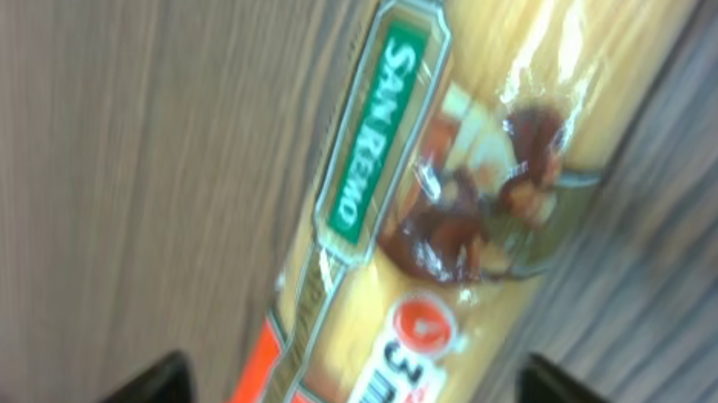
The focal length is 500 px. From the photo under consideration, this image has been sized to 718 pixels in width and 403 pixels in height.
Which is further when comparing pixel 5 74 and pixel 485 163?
pixel 5 74

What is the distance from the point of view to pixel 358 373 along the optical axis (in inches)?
6.52

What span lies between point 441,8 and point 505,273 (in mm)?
72

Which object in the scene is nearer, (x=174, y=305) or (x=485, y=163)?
(x=485, y=163)

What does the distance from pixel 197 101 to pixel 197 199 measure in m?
0.047

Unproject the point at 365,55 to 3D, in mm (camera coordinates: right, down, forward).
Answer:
(2, -41, 139)

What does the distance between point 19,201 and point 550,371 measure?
353 mm

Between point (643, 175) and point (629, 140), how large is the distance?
0.011 metres

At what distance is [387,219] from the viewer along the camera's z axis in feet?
0.477

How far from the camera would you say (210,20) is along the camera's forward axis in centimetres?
20.3

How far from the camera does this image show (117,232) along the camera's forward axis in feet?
0.899

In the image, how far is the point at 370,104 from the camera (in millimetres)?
139

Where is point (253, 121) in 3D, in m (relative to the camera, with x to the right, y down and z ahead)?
(-0.044, -0.033, 0.205)

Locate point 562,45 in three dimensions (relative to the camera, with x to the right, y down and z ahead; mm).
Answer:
(47, -36, 114)

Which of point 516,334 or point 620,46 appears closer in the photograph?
point 620,46

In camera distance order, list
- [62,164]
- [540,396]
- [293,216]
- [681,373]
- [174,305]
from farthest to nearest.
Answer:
[62,164]
[174,305]
[293,216]
[681,373]
[540,396]

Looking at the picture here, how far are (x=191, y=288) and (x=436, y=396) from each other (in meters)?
0.148

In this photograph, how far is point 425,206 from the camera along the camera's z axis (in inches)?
5.45

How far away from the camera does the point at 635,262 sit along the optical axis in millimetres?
146

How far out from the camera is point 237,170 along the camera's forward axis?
0.713ft

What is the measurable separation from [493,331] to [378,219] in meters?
0.048

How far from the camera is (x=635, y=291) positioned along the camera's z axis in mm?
148

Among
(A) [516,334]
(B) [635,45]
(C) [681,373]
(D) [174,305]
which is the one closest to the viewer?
(B) [635,45]
